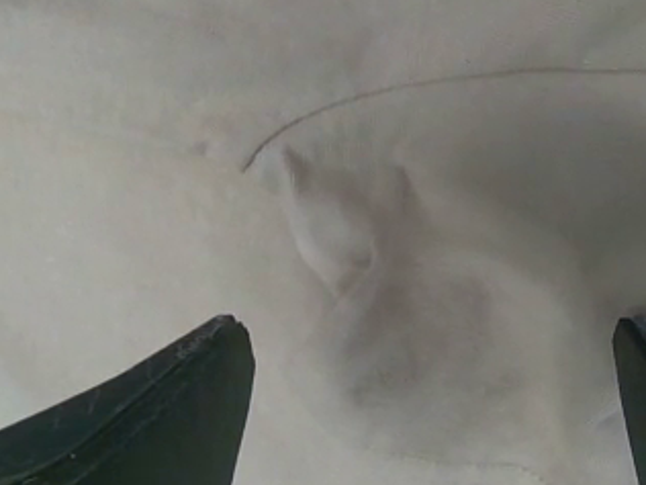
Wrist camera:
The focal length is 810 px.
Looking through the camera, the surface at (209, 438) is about 12.6 cm away.
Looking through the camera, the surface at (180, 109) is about 18.8 cm away.
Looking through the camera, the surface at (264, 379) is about 22.9 cm away.
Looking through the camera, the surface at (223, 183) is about 19.7 cm away.
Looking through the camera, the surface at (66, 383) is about 25.2 cm away.
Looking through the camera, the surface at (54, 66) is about 19.0 cm away.
